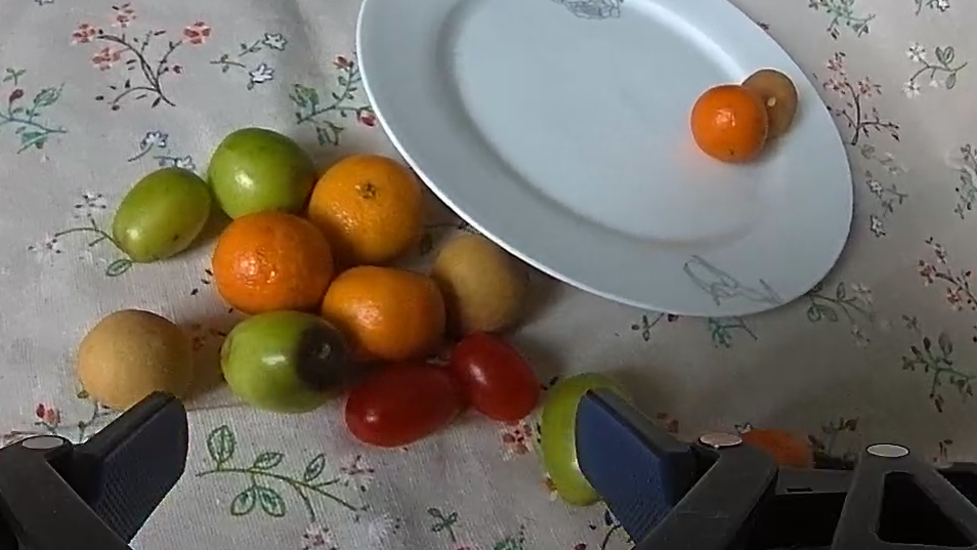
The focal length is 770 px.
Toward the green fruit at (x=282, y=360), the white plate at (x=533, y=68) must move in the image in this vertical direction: down.
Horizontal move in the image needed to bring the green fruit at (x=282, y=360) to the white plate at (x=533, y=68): right.
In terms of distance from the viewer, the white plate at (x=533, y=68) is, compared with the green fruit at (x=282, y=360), farther.
